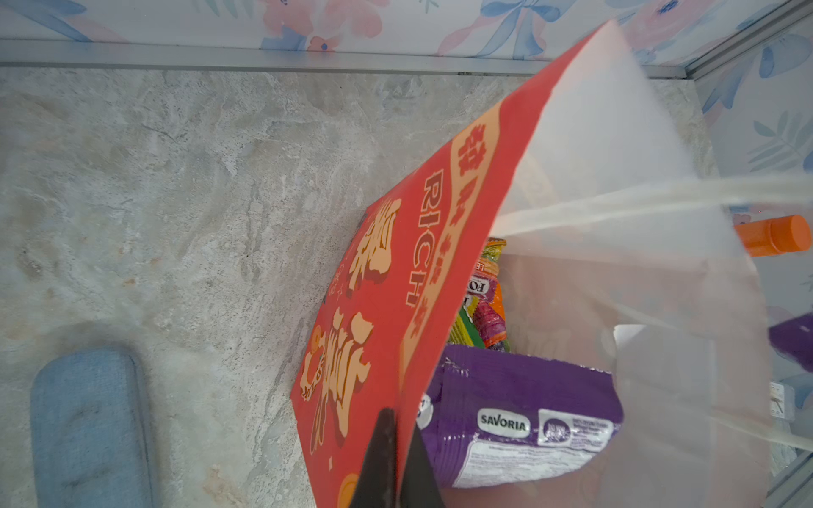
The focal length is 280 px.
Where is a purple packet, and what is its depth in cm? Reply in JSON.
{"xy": [518, 417], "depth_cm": 12.8}
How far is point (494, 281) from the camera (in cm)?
22.4
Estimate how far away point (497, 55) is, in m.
0.444
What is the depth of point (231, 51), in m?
0.322
